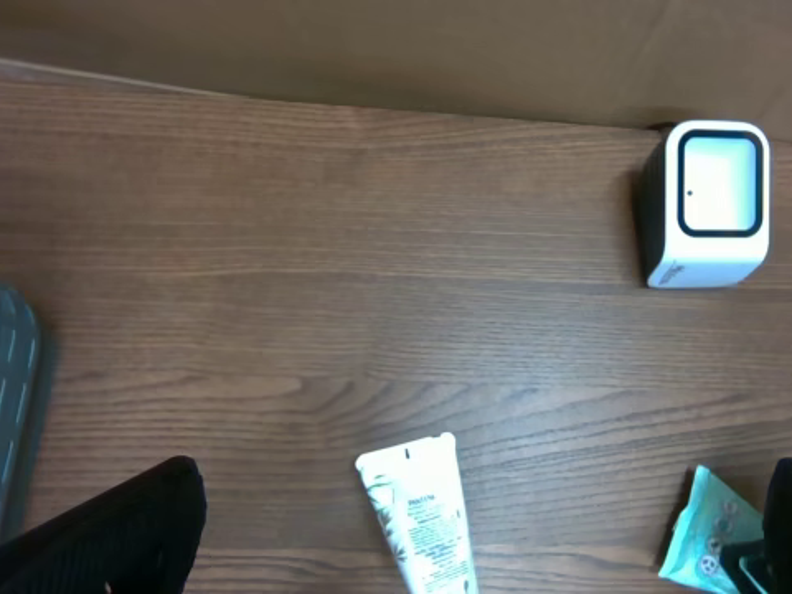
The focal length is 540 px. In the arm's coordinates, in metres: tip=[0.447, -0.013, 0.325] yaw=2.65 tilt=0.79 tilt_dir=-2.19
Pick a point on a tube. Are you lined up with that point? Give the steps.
Tube: pixel (410, 472)
Where the gripper would land if it went straight down: (418, 481)
Gap right in the picture ≈ -0.006 m
Gap up in the picture ≈ 0.006 m
Picture right, in the arm's axes = (cos(yaw), sin(yaw)) = (cos(2.65), sin(2.65)) = (-0.882, 0.472)
Picture up, in the arm's axes = (-sin(yaw), cos(yaw)) = (-0.472, -0.882)
Move = gap right * picture right + gap up * picture up = -0.006 * (-0.882, 0.472) + 0.006 * (-0.472, -0.882) = (0.002, -0.008) m
Target = tip + move = (0.447, -0.013) + (0.002, -0.008) = (0.449, -0.021) m
Length of the move = sqrt(0.002^2 + (-0.008)^2) = 0.008 m
Lined up (within 0.02 m)? 0.008 < 0.02, so yes
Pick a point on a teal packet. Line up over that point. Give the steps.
Teal packet: pixel (721, 520)
Where the gripper would land if it went straight down: (418, 481)
Gap right in the picture ≈ 0.241 m
Gap up in the picture ≈ -0.028 m
Picture right, in the arm's axes = (cos(yaw), sin(yaw)) = (cos(2.65), sin(2.65)) = (-0.882, 0.472)
Picture up, in the arm's axes = (-sin(yaw), cos(yaw)) = (-0.472, -0.882)
Move = gap right * picture right + gap up * picture up = 0.241 * (-0.882, 0.472) + (-0.028) * (-0.472, -0.882) = (-0.199, 0.138) m
Target = tip + move = (0.447, -0.013) + (-0.199, 0.138) = (0.248, 0.125) m
Length of the move = sqrt((-0.199)^2 + 0.138^2) = 0.242 m
Lined up before moving (within 0.02 m)? 0.242 >= 0.02, so no
